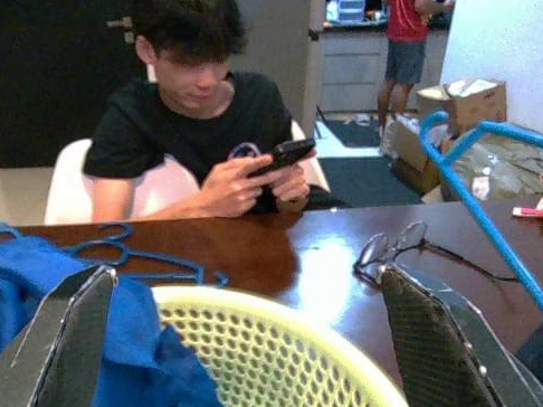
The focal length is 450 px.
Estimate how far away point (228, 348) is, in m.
0.35
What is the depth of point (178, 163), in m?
0.90
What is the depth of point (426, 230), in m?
0.63
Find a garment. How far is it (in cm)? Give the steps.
Position in the image: (137, 130)
Edge pixels: (92, 138), (291, 122)
Apparent span = √((291 - 92)² + (138 - 122)²) = 200 px
Physical span ≈ 40.8 cm
Depth = focal length · physical span / apparent span = 450 · 40.8 / 200 = 91.8 cm
